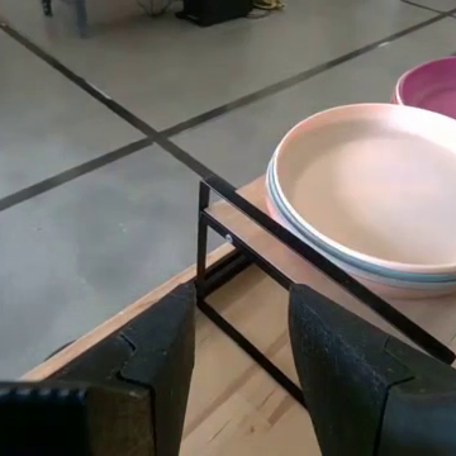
Input: how far sideways is the peach plate near (389, 185) from the tool tip
I need it in cm. Return JSON. Use signs: + is right.
Output: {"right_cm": 13.8}
